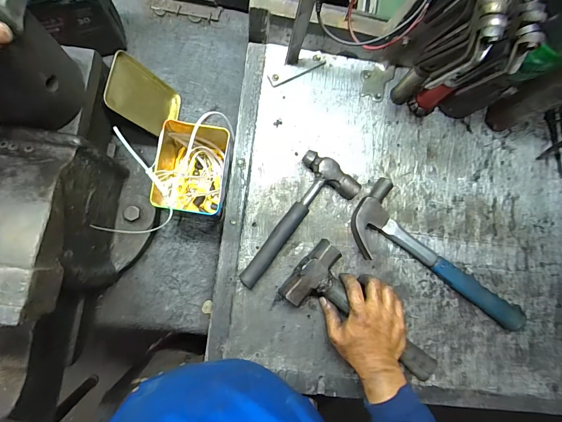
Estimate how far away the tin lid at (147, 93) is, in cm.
50.7
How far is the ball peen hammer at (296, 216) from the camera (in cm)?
52.1
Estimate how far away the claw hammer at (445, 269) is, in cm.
53.9
